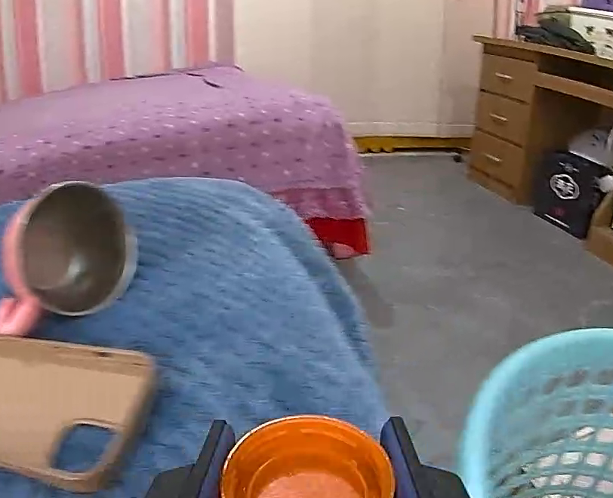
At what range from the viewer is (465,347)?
105.2 cm

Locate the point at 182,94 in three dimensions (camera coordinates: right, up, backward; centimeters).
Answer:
(-35.5, 45.7, -127.7)

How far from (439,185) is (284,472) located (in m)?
2.200

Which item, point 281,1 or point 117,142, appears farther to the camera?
point 281,1

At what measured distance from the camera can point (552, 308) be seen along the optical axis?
3.961ft

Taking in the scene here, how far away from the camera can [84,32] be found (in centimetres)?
240.3

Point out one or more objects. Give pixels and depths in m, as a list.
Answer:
- tan phone case (3, 397): 0.190 m
- light blue basket (593, 339): 0.243 m
- pink mug (72, 260): 0.295 m

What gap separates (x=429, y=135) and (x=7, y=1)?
8.965 ft

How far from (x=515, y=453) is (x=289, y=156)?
86.2cm

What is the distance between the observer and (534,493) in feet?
0.922

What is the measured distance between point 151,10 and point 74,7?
0.483 m

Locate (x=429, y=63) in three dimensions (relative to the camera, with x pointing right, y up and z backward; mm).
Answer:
(711, 1106, -2530)

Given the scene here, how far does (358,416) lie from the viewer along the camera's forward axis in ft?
0.638

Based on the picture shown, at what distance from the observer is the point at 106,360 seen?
0.683ft

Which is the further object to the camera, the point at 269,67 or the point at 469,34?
the point at 469,34

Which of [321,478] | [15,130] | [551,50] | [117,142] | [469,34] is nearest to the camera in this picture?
[321,478]

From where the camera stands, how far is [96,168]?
907 mm

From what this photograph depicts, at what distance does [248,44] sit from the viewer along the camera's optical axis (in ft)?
7.218
